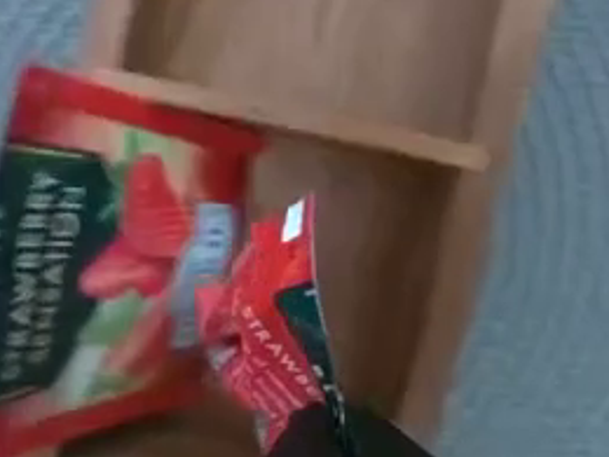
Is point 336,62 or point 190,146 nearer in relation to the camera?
point 190,146

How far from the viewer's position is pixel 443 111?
0.614ft

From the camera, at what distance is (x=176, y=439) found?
164mm

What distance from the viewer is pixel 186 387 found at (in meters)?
0.163

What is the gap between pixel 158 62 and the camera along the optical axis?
17.9 cm

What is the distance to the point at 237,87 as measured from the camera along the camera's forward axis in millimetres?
181

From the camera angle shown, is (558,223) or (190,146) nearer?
(190,146)

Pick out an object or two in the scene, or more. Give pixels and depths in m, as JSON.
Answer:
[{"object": "red-and-green tea packet", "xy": [270, 324], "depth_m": 0.120}]

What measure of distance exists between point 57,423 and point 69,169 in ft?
0.158

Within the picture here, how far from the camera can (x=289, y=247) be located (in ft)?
0.403

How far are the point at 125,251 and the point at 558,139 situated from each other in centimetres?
10.9

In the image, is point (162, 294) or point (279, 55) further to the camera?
point (279, 55)

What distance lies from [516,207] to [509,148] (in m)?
0.014

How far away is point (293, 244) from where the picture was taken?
0.400ft

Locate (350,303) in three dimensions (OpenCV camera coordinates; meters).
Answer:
(0.011, 0.019, 0.187)

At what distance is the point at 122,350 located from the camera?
0.484ft

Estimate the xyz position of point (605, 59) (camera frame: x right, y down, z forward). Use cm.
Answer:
(7.1, -4.0, 18.9)

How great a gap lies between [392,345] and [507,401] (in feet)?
0.114
